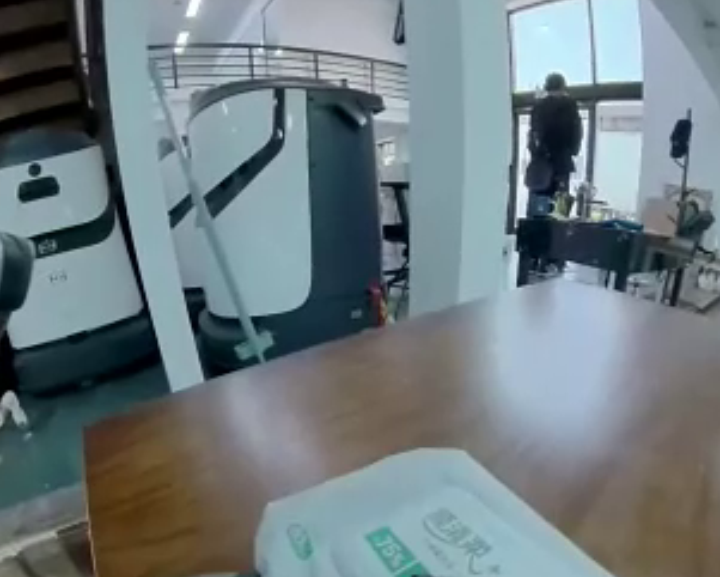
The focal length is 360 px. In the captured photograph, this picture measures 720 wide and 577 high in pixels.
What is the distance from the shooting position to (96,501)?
18.2 centimetres

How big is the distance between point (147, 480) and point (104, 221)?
60.17 inches

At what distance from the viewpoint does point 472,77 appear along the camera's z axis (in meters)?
1.005

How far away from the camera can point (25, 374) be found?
1.098 m

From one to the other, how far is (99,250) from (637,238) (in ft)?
6.703

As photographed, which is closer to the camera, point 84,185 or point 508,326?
point 508,326

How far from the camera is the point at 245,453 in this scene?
243 mm

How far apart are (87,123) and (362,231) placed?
203.0 centimetres

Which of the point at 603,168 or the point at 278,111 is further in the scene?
the point at 603,168

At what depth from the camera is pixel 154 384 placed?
1.307 meters

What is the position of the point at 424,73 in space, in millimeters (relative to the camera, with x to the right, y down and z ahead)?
(199, -668, 1102)

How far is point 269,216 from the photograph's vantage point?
125.4cm

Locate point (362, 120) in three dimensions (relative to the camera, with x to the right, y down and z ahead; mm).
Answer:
(14, -622, 1359)

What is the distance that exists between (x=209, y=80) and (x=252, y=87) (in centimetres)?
594.1

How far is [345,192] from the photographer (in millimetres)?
1363

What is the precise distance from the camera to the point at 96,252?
4.344ft

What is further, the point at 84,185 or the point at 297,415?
the point at 84,185

